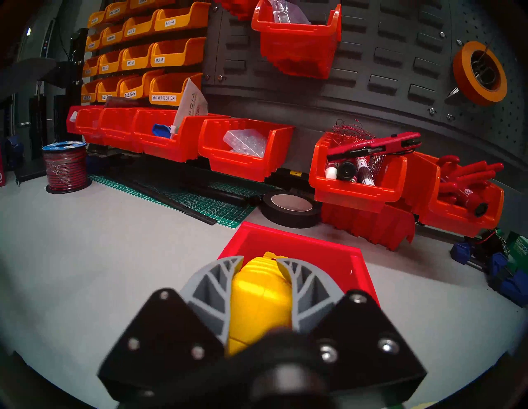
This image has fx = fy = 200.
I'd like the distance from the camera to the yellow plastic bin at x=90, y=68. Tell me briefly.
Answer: Looks like 42.7 centimetres.
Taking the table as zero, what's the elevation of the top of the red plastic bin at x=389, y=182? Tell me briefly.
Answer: Its top is 14.5 centimetres up.
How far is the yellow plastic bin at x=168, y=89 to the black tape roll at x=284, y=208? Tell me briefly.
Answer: I get 37.3 centimetres.
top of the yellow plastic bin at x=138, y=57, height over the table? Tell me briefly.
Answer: It reaches 29.9 centimetres.
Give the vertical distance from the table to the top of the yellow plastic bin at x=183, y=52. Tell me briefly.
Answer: It reaches 29.8 centimetres.
